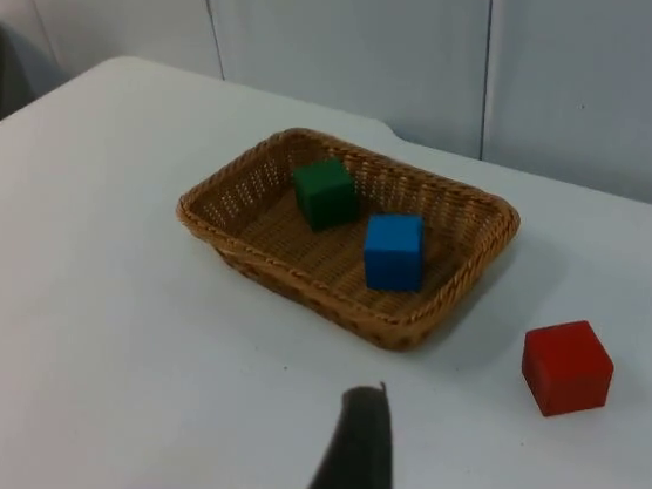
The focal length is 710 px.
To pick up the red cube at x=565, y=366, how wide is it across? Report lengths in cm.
6.7 centimeters

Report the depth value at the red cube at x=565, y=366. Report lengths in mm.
531 millimeters

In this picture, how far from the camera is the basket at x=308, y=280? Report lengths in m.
0.601 meters

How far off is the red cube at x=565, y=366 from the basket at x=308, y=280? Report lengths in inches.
8.4 inches

